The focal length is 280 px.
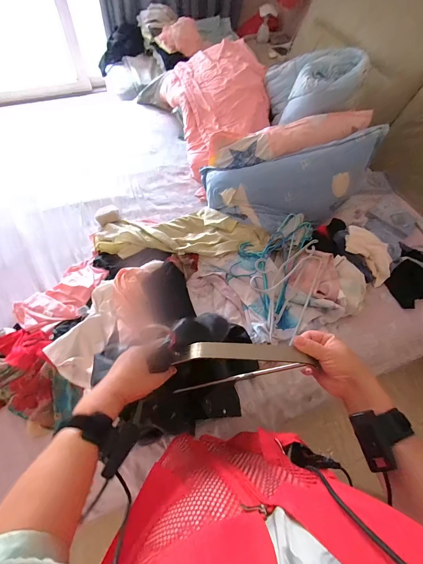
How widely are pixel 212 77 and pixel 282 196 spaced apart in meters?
0.81

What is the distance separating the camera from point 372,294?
45.71 inches

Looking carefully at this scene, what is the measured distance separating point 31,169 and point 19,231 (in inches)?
18.36

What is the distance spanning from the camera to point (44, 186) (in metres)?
1.32

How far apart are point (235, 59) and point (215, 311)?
131.5 centimetres

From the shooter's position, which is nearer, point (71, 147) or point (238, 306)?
point (238, 306)

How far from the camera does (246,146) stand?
112.6 cm

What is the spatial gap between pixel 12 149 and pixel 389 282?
1961mm

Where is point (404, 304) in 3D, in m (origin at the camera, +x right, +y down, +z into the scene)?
(0.808, 0.095, 1.192)

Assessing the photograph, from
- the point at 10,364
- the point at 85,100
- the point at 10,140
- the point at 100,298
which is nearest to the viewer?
the point at 10,364

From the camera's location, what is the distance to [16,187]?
131.0 cm

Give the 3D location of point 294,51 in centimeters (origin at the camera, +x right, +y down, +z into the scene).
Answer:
(59.6, -165.6, 204.4)

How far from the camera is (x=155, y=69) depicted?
2105mm

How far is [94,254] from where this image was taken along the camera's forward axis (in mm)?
1118

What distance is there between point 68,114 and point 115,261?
128.5cm

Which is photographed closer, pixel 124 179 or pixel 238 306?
pixel 238 306

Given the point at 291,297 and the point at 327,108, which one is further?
the point at 327,108

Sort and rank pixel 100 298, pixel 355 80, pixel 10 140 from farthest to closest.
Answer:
pixel 10 140, pixel 355 80, pixel 100 298

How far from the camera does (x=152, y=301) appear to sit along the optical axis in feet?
3.33

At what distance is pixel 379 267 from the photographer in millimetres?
1174

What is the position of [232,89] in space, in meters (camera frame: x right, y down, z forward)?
(0.102, -0.933, 1.376)

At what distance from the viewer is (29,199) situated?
4.090 feet

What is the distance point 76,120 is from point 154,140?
52.5 centimetres
